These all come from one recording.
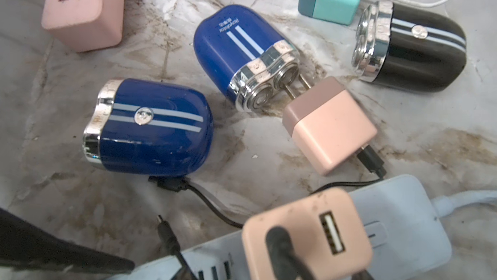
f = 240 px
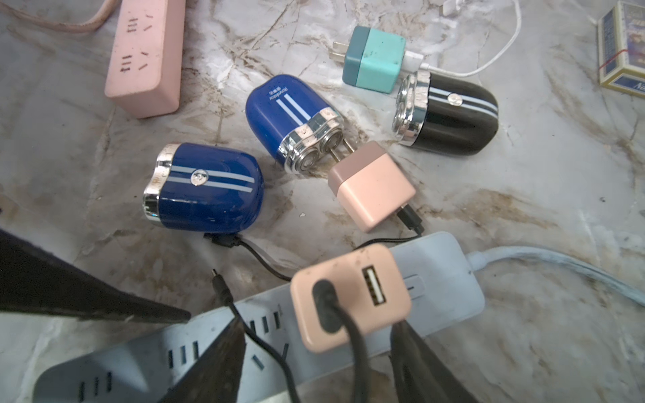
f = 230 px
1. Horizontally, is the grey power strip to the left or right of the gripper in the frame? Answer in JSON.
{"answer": "right"}
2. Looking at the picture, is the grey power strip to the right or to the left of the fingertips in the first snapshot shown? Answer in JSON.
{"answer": "right"}
